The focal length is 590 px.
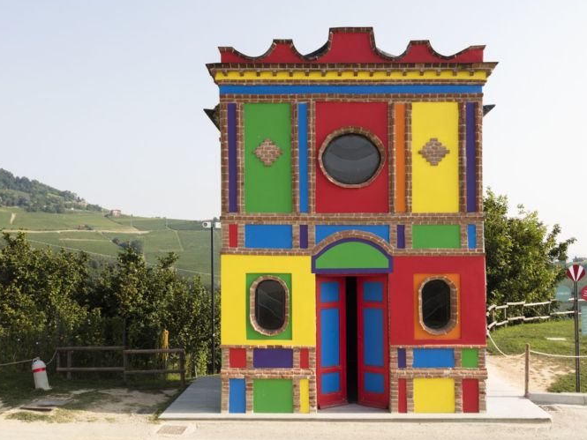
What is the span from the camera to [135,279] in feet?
126

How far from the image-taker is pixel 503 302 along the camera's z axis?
29.5m

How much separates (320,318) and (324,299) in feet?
1.37

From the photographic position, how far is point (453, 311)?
12.3 metres

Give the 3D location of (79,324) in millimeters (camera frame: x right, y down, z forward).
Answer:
(-6291, 3054, 17496)

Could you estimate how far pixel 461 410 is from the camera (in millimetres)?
12131

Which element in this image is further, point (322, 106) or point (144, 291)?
point (144, 291)

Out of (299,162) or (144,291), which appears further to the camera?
(144,291)

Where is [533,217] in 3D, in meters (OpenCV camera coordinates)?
(12.98, -0.15, 31.97)

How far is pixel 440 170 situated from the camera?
12.4 meters

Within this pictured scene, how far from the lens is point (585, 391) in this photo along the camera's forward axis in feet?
45.5

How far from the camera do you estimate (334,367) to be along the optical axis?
1282 centimetres

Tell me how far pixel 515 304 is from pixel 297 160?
16041mm

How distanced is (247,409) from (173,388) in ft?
11.2

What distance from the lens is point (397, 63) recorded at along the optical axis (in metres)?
12.3

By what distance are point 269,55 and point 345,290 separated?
533 cm

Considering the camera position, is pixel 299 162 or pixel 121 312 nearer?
pixel 299 162

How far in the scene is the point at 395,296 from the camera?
40.4 ft

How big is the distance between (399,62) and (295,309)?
219 inches

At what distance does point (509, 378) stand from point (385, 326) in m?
5.18

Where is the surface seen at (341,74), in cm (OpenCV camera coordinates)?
(99, -304, 1236)
